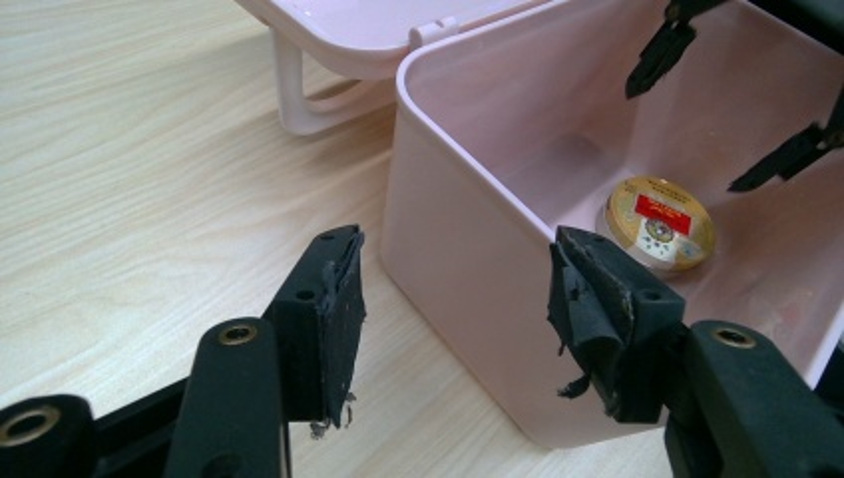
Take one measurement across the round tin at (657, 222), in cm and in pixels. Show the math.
Real size ≈ 6.8 cm
Edge pixels: (614, 189), (704, 258)
Apparent size = √((704 − 614)² + (258 − 189)²) = 113 px
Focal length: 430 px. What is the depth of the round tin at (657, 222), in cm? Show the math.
Distance = focal length × real size / apparent size = 430 × 6.8 / 113 = 25.9 cm
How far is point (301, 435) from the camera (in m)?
0.201
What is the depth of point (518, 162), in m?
0.311
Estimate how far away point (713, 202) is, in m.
0.294
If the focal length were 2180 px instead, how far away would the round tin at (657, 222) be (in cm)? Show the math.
Distance = focal length × real size / apparent size = 2180 × 6.8 / 113 = 131.2 cm
